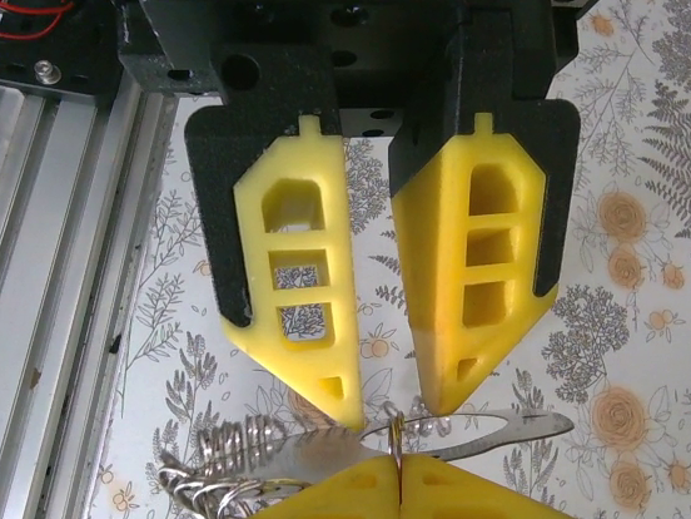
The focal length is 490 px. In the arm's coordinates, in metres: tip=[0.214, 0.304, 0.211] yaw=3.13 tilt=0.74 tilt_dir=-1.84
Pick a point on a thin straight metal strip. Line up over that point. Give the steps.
Thin straight metal strip: pixel (31, 273)
Where the gripper would land: (318, 448)
Error right in the picture: about -0.163 m
Error up in the picture: about 0.097 m
Picture right, in the arm's axes = (cos(yaw), sin(yaw)) = (cos(3.13), sin(3.13)) = (-1.000, 0.012)
Picture up, in the arm's axes = (-sin(yaw), cos(yaw)) = (-0.012, -1.000)
Move = error right * picture right + error up * picture up = -0.163 * (-1.000, 0.012) + 0.097 * (-0.012, -1.000) = (0.162, -0.099) m
Target = tip + move = (0.214, 0.304) + (0.162, -0.099) = (0.376, 0.205) m
Distance to move = sqrt(0.162^2 + (-0.099)^2) = 0.190 m
Lined up before the move (within 0.02 m)? 0.190 >= 0.02, so no
